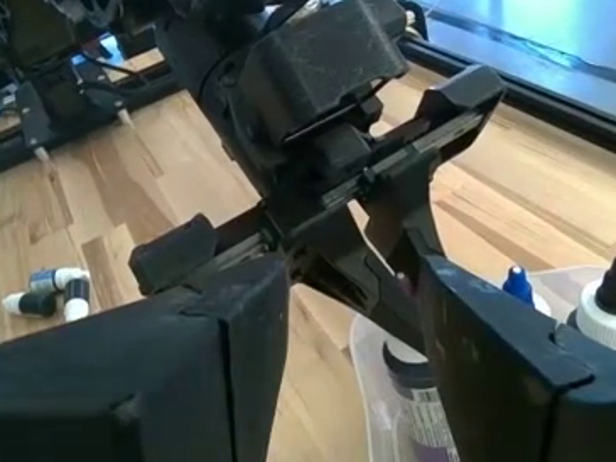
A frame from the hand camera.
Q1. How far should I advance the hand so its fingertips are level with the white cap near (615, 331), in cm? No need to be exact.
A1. Something like 9 cm.

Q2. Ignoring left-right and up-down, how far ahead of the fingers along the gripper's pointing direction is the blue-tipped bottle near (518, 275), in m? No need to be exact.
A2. About 0.10 m along the axis.

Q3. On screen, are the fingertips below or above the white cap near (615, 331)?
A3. The fingertips appear above the white cap near (615, 331) in the frame.

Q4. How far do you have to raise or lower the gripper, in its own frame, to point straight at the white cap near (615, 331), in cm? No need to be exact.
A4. In the tool frame, the vertical correction needed to align with the white cap near (615, 331) is 8 cm down.

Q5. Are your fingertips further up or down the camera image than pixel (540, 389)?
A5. The fingertips are further up in the camera image.

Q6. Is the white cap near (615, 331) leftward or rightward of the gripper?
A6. It's right for the white cap near (615, 331).

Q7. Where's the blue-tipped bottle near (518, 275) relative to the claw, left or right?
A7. Right, that's it.

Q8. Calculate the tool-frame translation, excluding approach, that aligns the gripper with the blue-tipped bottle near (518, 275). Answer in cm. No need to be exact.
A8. It's 7 cm right and 6 cm down in the gripper's frame.

